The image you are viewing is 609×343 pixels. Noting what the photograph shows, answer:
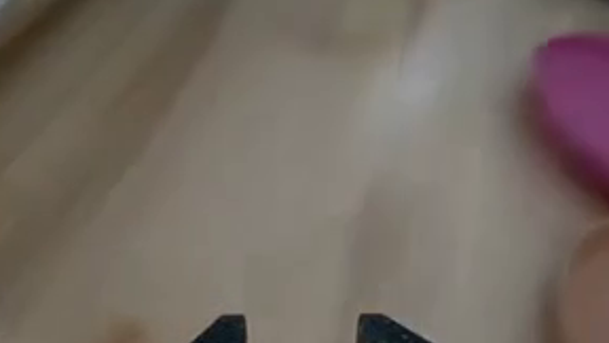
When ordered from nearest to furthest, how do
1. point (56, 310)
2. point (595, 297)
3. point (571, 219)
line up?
point (56, 310) → point (595, 297) → point (571, 219)

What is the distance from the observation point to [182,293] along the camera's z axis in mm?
261

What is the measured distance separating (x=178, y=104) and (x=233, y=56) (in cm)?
6.4

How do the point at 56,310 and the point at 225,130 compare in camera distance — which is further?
the point at 225,130

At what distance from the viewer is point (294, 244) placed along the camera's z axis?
0.982ft

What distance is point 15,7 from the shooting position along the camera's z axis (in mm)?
305

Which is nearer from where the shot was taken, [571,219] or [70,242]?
[70,242]

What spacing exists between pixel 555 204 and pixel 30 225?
0.269 meters

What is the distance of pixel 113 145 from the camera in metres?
0.312

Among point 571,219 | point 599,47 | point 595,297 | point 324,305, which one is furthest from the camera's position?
point 599,47

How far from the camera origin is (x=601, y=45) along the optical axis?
1.679ft

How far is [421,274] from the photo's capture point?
309 millimetres

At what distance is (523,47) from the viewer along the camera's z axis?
1.701ft

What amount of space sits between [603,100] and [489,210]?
0.172m

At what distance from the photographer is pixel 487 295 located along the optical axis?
311mm

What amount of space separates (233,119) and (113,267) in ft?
0.390

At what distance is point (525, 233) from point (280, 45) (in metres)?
0.180

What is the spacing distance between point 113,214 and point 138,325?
0.056m

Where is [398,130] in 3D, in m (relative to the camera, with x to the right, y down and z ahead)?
(0.051, -0.022, 0.390)

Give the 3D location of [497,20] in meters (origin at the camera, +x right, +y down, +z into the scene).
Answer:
(0.145, -0.113, 0.542)

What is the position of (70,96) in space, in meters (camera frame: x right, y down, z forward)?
(-0.114, -0.037, 0.330)

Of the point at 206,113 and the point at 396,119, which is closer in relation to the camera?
the point at 206,113

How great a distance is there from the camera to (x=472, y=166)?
1.263ft
